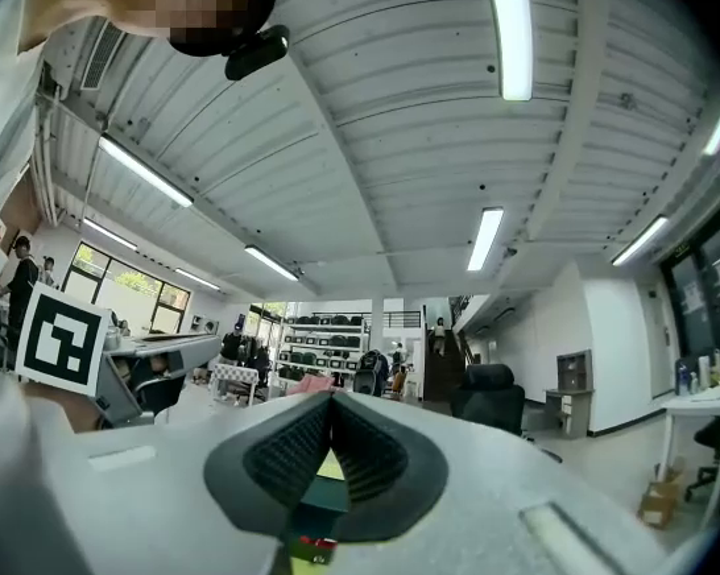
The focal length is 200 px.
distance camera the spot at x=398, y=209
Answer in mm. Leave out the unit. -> 2220
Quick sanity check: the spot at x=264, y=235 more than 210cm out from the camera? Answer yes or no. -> Yes
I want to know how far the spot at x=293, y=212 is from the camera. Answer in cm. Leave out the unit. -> 232.9
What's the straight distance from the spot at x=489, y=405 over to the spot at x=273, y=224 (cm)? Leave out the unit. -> 298.1
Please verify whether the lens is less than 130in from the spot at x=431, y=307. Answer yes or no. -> No
